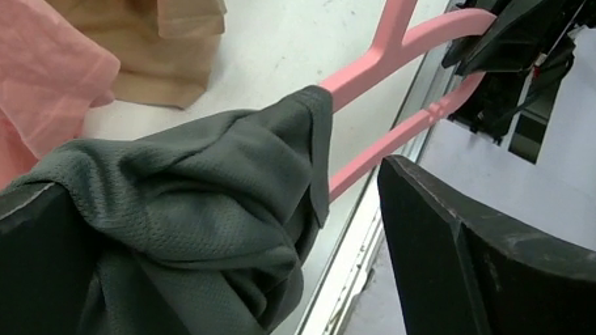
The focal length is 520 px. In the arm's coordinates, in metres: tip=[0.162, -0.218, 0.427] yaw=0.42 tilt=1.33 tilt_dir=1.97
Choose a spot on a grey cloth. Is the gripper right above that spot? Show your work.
Grey cloth: at (207, 207)
Spot straight below the gripper: (244, 164)
Error right in the image ≈ -0.010 m
Error up in the image ≈ -0.014 m
Image right, in the arm's axes = (cos(yaw), sin(yaw)) = (cos(0.42), sin(0.42)) = (0.913, 0.408)
Image up, in the arm's axes = (-sin(yaw), cos(yaw)) = (-0.408, 0.913)
Move = error right × image right + error up × image up = -0.010 × (0.913, 0.408) + (-0.014) × (-0.408, 0.913) = (-0.003, -0.017) m
New position = tip + move = (0.162, -0.218) + (-0.003, -0.017) = (0.159, -0.235) m
Distance to move = √((-0.003)² + (-0.017)²) = 0.017 m
Lined up (within 0.02 m)? 0.017 < 0.02, so yes
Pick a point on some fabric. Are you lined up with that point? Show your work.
Fabric: at (5, 79)
Spot straight below the gripper: (244, 164)
Error right in the image ≈ -0.150 m
Error up in the image ≈ 0.106 m
Image right, in the arm's axes = (cos(yaw), sin(yaw)) = (cos(0.42), sin(0.42)) = (0.913, 0.408)
Image up, in the arm's axes = (-sin(yaw), cos(yaw)) = (-0.408, 0.913)
Move = error right × image right + error up × image up = -0.150 × (0.913, 0.408) + 0.106 × (-0.408, 0.913) = (-0.180, 0.036) m
New position = tip + move = (0.162, -0.218) + (-0.180, 0.036) = (-0.018, -0.182) m
Distance to move = √((-0.180)² + 0.036²) = 0.184 m
Lined up (within 0.02 m)? 0.184 ≥ 0.02, so no
